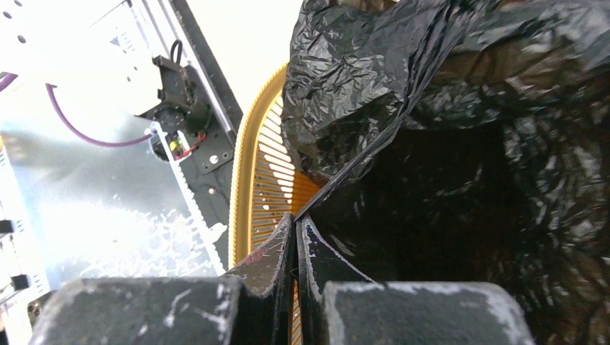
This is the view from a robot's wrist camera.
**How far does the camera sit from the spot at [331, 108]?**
around 142 millimetres

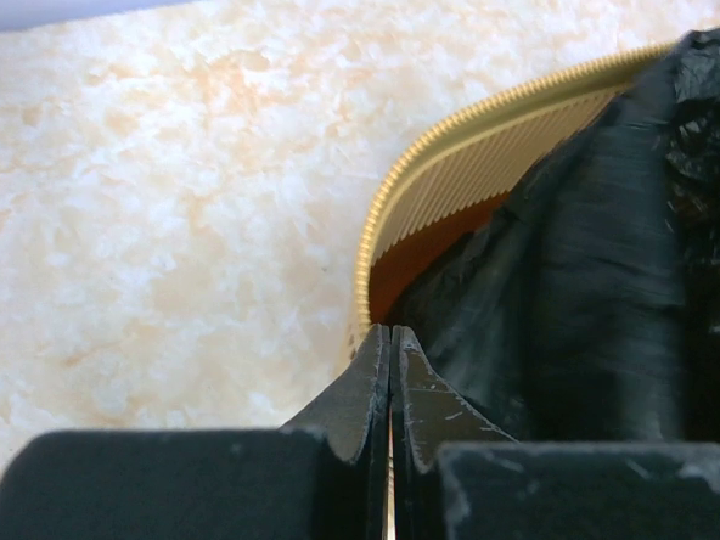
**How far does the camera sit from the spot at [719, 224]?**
around 256 millimetres

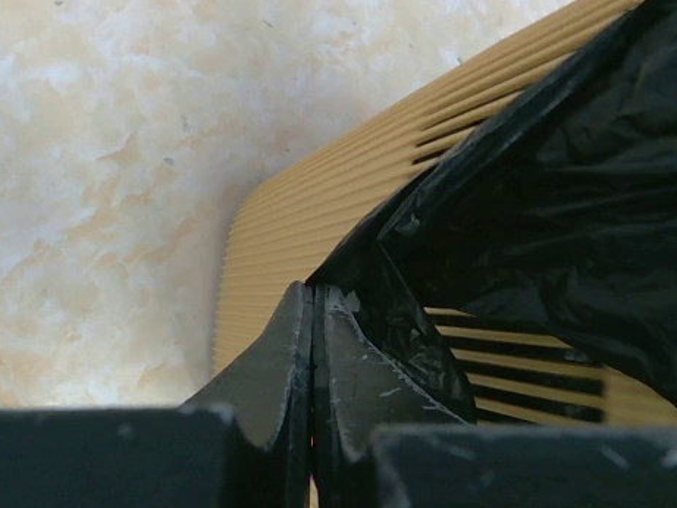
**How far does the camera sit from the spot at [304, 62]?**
around 421 millimetres

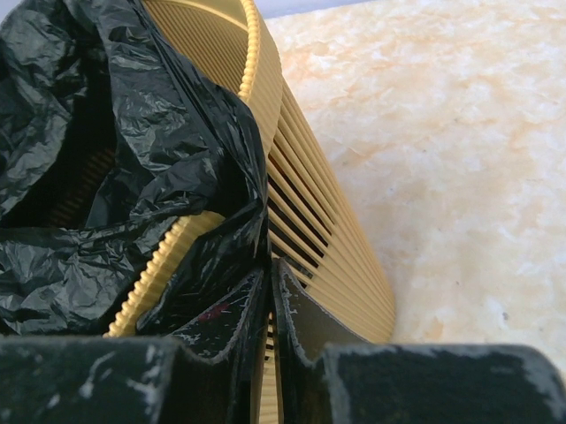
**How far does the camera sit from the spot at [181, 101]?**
around 138 millimetres

